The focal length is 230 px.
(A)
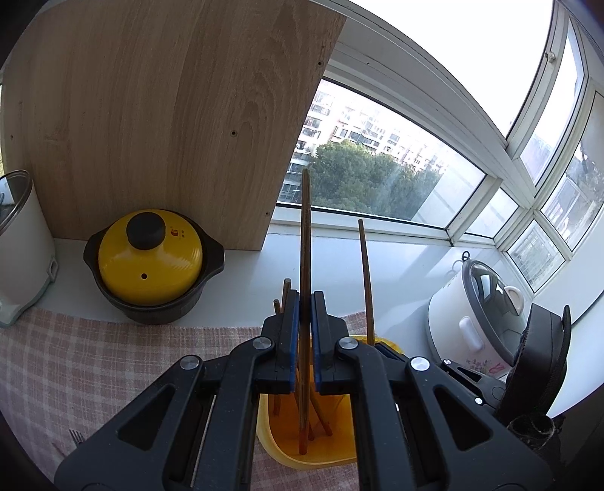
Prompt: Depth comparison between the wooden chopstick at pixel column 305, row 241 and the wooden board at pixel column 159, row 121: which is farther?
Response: The wooden board

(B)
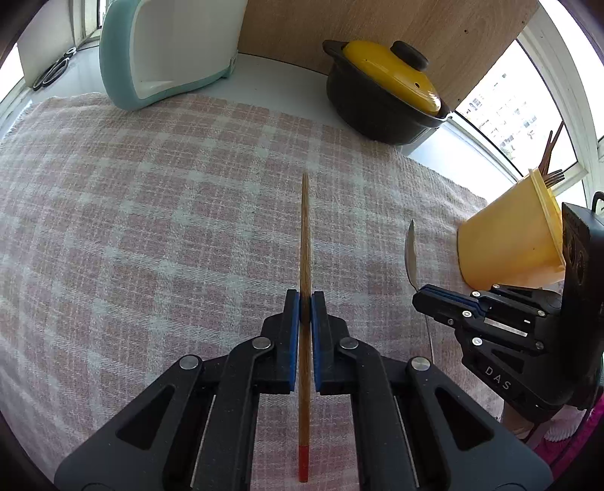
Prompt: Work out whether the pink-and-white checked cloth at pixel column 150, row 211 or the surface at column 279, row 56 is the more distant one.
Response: The surface at column 279, row 56

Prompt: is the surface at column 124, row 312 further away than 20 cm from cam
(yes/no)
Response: No

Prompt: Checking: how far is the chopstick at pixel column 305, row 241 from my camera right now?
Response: 13.9 cm

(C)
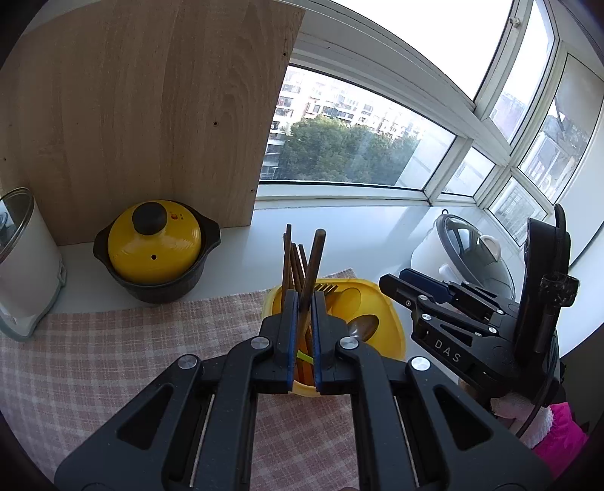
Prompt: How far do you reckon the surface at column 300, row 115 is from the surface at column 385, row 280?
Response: 40.3 cm

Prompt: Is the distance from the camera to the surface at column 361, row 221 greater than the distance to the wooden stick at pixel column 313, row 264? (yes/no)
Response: Yes

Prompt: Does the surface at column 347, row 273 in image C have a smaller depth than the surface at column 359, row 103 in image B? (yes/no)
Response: No

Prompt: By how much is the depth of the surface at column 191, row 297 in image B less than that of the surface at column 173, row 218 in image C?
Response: 15.1 cm

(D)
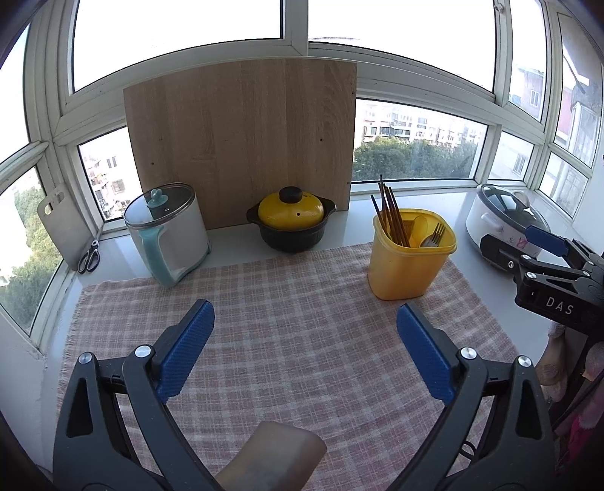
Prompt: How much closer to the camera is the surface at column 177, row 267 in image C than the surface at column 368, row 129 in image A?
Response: 16.7 cm

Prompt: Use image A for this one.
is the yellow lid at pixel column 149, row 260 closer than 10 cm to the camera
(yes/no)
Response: No

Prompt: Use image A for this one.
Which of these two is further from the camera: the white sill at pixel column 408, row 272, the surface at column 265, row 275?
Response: The white sill at pixel column 408, row 272

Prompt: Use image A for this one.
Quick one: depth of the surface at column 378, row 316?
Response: 41.8 cm

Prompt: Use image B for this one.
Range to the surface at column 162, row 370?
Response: 11.3 cm

